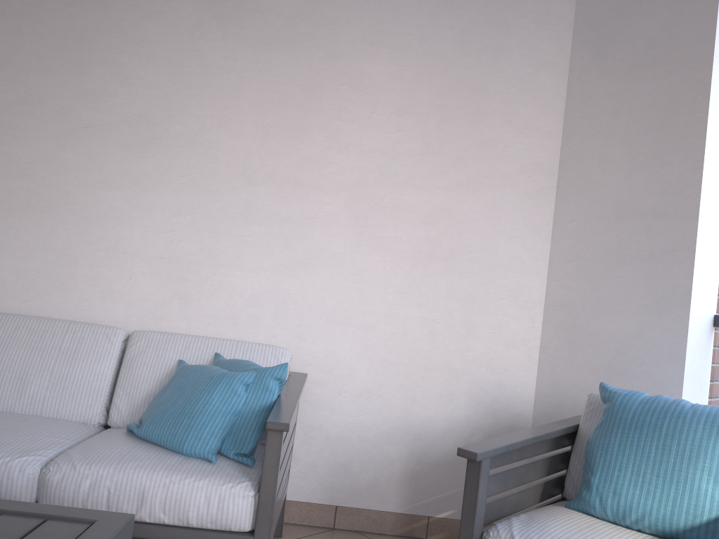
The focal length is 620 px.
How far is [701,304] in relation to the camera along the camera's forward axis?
2.43 meters

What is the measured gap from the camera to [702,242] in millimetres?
2398

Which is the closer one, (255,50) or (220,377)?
(220,377)

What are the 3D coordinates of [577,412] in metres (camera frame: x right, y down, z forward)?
(0.90, 0.59, 2.58)

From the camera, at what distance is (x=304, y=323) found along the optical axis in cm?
271

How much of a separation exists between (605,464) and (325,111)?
180 centimetres

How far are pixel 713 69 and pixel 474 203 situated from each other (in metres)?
1.04

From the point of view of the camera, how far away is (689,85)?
243 centimetres

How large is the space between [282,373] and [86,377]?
0.82 metres

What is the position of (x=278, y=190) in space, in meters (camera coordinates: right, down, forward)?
(-0.36, -0.35, 2.73)

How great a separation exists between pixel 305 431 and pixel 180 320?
725 mm

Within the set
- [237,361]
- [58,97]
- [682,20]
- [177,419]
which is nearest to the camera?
[177,419]

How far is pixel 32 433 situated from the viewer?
209 centimetres

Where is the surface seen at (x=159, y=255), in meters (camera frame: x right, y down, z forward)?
(-0.87, -0.06, 2.71)

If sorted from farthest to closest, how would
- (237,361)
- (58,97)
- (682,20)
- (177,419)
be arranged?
(58,97) > (682,20) > (237,361) > (177,419)

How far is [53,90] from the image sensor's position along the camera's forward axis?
2733 mm

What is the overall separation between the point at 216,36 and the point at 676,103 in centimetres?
195

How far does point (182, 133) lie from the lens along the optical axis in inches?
108

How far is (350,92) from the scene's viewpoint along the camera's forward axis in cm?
276

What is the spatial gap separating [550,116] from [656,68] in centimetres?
46

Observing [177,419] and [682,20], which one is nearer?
[177,419]

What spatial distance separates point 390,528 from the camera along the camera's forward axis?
8.78 ft

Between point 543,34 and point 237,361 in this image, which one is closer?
point 237,361
